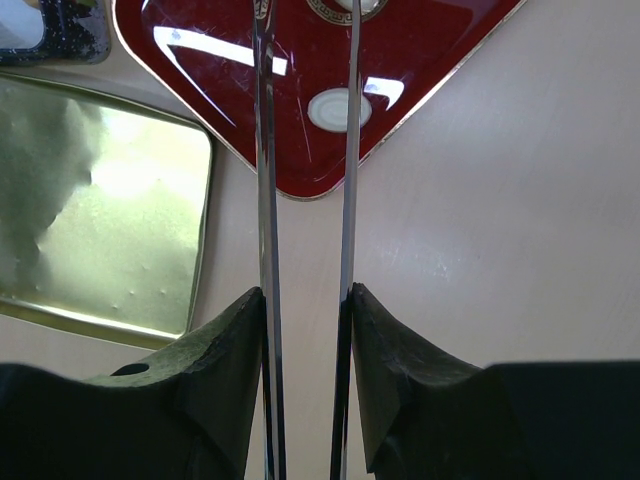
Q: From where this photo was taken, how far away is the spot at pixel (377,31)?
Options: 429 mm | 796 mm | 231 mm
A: 231 mm
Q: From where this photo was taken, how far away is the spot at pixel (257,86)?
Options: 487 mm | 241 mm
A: 241 mm
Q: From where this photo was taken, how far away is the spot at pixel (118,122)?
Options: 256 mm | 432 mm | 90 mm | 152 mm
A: 256 mm
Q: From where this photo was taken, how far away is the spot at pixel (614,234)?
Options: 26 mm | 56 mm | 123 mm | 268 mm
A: 268 mm
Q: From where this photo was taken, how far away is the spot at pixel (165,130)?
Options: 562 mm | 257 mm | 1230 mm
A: 257 mm
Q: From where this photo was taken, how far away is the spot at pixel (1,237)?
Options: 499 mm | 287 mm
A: 287 mm
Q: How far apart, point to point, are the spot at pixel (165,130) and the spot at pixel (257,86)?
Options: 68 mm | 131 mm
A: 68 mm
